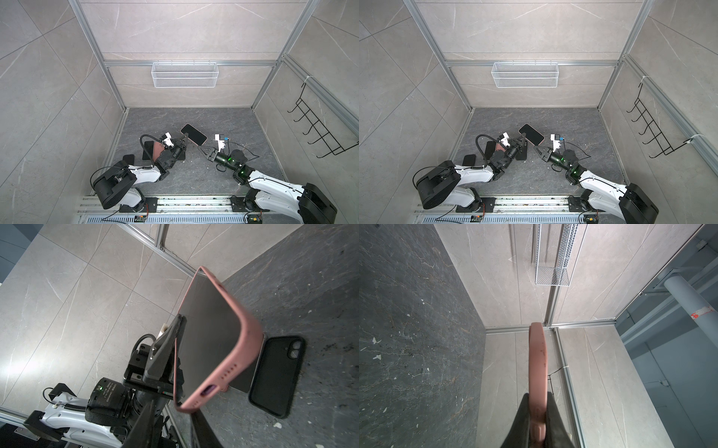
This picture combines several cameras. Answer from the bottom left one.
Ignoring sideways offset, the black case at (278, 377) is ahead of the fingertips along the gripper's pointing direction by 125 millimetres.
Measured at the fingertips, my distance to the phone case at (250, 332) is 76 millimetres.
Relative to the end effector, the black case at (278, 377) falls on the right.
